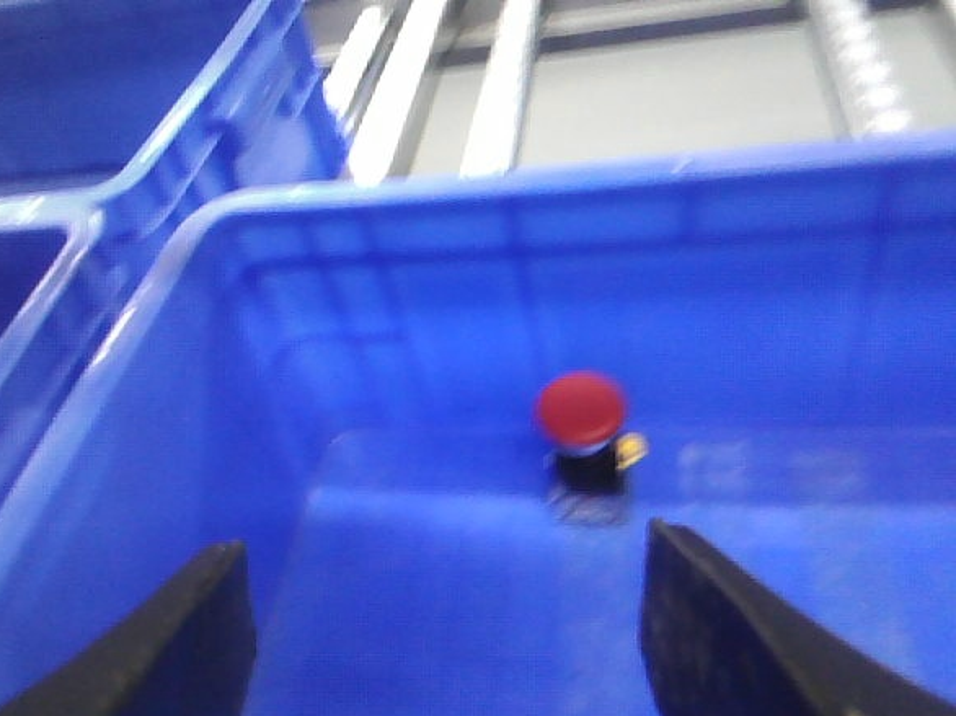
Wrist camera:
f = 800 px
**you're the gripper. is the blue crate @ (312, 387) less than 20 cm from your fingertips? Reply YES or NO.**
NO

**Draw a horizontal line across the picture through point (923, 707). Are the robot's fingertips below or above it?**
above

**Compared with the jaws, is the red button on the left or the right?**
right

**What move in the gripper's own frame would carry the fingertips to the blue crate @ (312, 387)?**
6.3 cm left / 8.1 cm down / 28.8 cm forward

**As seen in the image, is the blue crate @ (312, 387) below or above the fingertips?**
above

